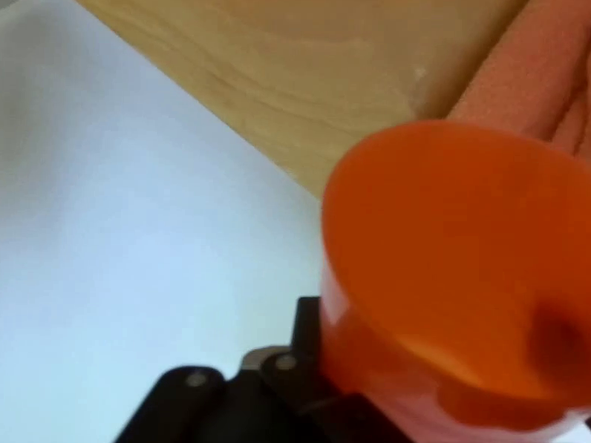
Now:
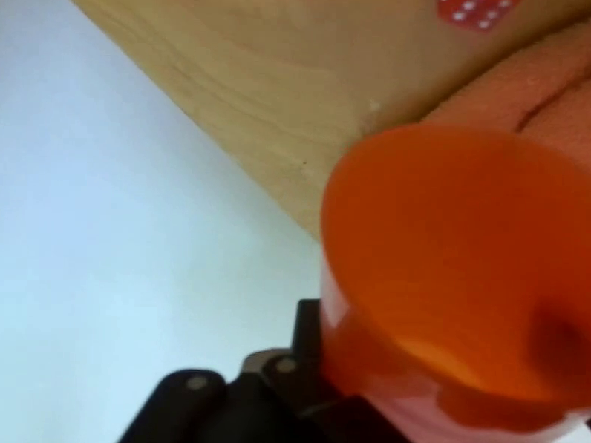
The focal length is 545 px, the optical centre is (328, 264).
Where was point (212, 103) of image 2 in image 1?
[257, 110]
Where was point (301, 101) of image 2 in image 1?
[344, 86]
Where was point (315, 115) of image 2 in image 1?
[362, 100]
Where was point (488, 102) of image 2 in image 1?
[545, 28]
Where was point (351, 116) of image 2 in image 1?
[399, 93]
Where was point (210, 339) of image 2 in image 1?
hidden
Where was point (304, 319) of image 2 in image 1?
on the gripper
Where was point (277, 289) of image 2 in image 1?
hidden
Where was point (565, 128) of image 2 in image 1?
out of view
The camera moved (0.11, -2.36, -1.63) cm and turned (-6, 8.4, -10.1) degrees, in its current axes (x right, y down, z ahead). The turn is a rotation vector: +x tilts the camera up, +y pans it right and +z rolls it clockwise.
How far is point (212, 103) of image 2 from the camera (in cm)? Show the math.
Match in image 1: (257, 110)
Lens distortion: small
Without the rotation = (257, 110) rotated by (6, -8.4, 10.1) degrees = (205, 23)
Shift in y = 23 - 103 = -80 px
Pixels from centre = 23 - 264 = -241 px
Depth = (focal length × move down - pixels from centre × move ahead) / shift = (545 × (-2.36) - (-241) × (-1.63)) / (-80) = (-1286.2 - 392.83) / (-80) = -1679.03 / (-80) = 21.0 cm
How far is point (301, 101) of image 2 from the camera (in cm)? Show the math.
Match in image 1: (344, 86)
Lens distortion: small
Without the rotation = (344, 86) rotated by (6, -8.4, 10.1) degrees = (301, 19)
Shift in y = 19 - 101 = -82 px
Pixels from centre = 19 - 264 = -245 px
Depth = (focal length × move down - pixels from centre × move ahead) / shift = (545 × (-2.36) - (-245) × (-1.63)) / (-82) = (-1286.2 - 399.35) / (-82) = -1685.55 / (-82) = 20.6 cm
